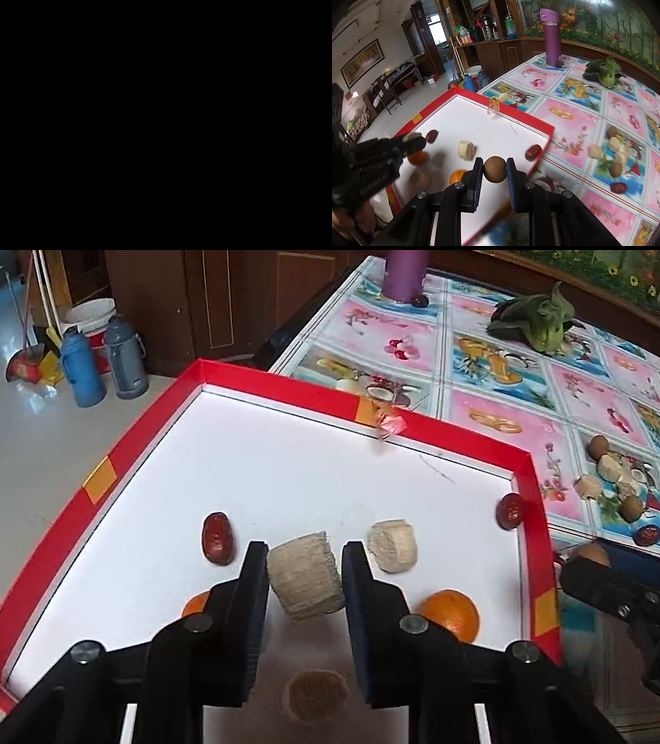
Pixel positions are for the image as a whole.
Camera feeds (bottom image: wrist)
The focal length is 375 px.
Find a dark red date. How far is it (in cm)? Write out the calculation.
Position in the image: (217, 538)
Edge pixels: (213, 512), (221, 566)
Span in pixels = sqrt((221 - 213)^2 + (566 - 512)^2) = 55 px
Actual span: about 2.8 cm
Distance = focal length * actual span / span in pixels = 375 * 2.8 / 55 = 19.1 cm
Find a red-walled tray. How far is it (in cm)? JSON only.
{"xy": [541, 546], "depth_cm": 18.8}
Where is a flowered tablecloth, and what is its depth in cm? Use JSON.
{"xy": [611, 401], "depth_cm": 35.7}
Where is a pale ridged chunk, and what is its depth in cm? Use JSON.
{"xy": [305, 583], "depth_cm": 10.8}
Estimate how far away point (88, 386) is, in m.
1.405
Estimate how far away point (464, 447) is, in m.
0.250
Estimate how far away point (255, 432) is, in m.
0.257
